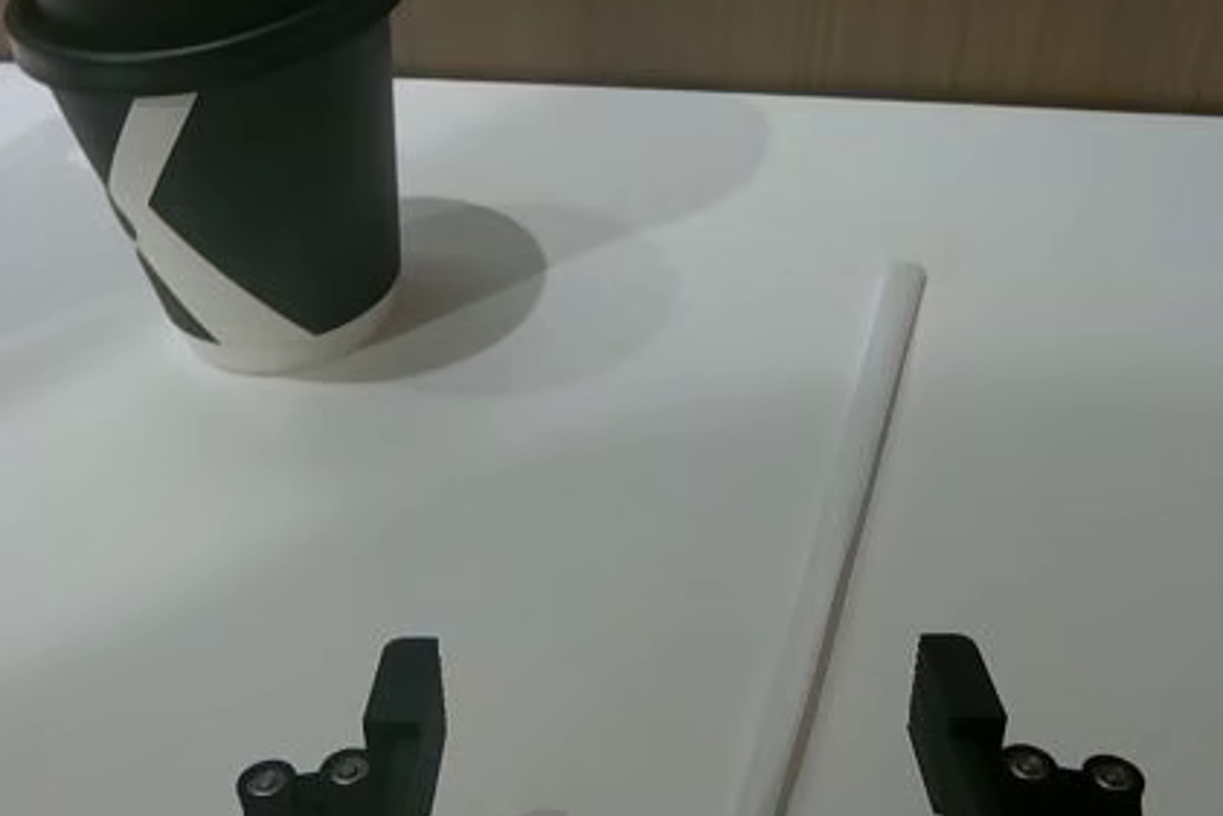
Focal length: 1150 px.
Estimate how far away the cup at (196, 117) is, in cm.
25.8
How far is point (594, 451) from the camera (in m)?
0.281
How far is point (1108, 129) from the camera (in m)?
0.393
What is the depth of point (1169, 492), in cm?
26.3
